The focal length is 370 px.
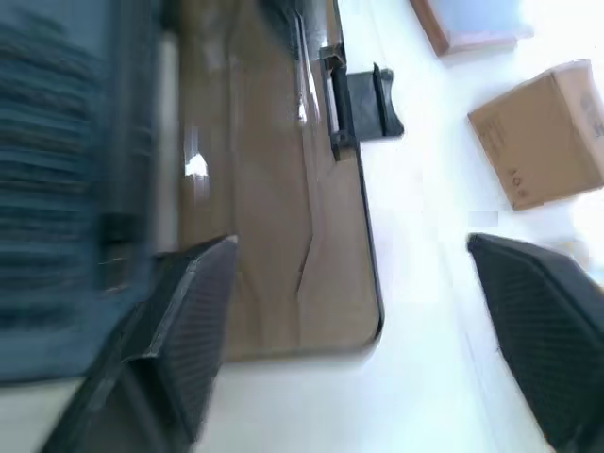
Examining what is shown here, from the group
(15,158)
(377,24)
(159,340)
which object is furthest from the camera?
(377,24)

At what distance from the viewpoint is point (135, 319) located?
0.062 m

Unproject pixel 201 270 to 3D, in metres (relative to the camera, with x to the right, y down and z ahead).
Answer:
(-0.019, 0.009, 0.075)

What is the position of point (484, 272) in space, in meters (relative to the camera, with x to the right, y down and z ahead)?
(0.046, 0.011, 0.091)

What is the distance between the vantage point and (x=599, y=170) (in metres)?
0.275

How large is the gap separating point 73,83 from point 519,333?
18.4 centimetres

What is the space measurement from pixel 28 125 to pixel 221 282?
0.115 m

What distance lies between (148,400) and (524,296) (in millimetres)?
74

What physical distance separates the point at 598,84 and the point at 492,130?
0.297ft

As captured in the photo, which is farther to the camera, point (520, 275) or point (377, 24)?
point (377, 24)

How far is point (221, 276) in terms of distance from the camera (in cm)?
8.8

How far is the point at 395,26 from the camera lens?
12.98 inches

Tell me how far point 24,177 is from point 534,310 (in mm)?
165

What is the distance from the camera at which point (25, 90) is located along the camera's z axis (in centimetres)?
14.6

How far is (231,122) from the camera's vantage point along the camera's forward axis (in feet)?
0.610

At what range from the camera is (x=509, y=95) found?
305 millimetres

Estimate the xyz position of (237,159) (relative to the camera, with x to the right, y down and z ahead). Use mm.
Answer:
(-29, -32, 181)

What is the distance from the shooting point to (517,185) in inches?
12.49

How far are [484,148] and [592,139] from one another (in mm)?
77

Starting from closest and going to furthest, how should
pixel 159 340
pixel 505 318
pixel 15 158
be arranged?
pixel 159 340
pixel 505 318
pixel 15 158

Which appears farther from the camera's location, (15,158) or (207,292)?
(15,158)

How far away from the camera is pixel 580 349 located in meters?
0.061
